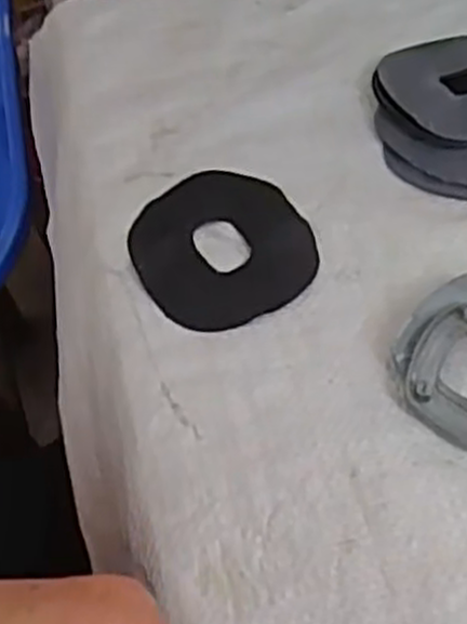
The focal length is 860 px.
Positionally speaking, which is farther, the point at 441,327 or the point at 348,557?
the point at 441,327

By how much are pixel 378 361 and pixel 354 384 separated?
15 mm

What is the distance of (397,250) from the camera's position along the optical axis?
1.249 feet

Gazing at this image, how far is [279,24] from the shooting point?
0.478 m

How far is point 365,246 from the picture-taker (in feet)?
1.259

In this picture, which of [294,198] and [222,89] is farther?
[222,89]

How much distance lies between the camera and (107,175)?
41.2 cm

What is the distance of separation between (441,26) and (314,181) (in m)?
0.150

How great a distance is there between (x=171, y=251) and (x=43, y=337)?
861 millimetres

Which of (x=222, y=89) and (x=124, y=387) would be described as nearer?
(x=124, y=387)

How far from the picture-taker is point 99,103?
45.0 centimetres

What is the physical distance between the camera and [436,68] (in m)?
0.434

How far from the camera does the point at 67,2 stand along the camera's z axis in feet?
1.618

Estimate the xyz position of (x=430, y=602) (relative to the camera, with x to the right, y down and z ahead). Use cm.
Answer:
(6.6, 9.6, 29.6)

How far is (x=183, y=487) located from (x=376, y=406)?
81mm

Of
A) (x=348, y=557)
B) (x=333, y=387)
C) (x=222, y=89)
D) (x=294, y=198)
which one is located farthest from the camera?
(x=222, y=89)

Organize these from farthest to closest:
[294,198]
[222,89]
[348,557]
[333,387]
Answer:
[222,89]
[294,198]
[333,387]
[348,557]

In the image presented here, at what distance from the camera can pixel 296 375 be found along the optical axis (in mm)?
346

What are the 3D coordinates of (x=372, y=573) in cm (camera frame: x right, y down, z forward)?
(4.8, 8.9, 30.4)

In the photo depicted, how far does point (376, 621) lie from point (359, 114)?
246mm

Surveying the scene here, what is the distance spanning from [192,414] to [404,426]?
8.1 cm

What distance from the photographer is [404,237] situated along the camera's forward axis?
38.4cm

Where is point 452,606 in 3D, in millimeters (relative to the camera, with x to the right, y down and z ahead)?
(73, 97, 295)
